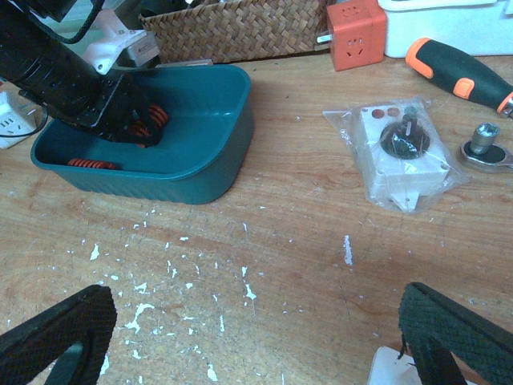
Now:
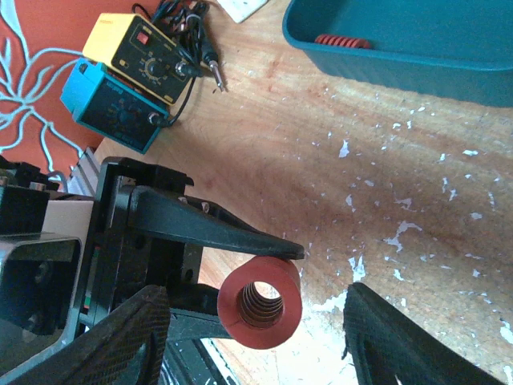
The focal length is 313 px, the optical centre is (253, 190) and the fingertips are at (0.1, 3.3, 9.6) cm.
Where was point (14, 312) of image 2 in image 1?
out of view
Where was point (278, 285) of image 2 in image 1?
out of view
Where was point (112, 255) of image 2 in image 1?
out of view
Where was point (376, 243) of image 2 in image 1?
[119, 331]
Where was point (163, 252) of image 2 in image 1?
out of view
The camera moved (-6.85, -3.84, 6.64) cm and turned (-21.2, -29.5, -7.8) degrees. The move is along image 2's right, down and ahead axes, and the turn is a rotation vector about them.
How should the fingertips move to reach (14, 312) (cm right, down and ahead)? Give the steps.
Same point in image 1: out of view, so can't triangulate
Depth by eye ≈ 10.0 cm
Right of the camera ≈ -7.8 cm
Down from the camera ≈ 3.9 cm
Offset = (right, down, depth) − fingertips = (-7.8, 3.9, 10.0) − (0.1, 3.3, 9.6) = (-7.9, 0.6, 0.4) cm
Would the fingertips close on that exact spot? no
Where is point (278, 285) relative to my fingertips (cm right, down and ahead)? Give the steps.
Same point in image 1: out of view, so can't triangulate
Depth by eye ≈ 10.8 cm
Right of the camera = (x − centre x) × depth ÷ focal length = (278 − 253) × 10.8 ÷ 313 = 0.9 cm
Down from the camera = (y − centre y) × depth ÷ focal length = (285 − 190) × 10.8 ÷ 313 = 3.3 cm
Offset = (right, down, depth) − fingertips = (0.9, 3.3, 10.8) − (0.1, 3.3, 9.6) = (0.8, 0.0, 1.2) cm
Would the fingertips close on that exact spot? maybe
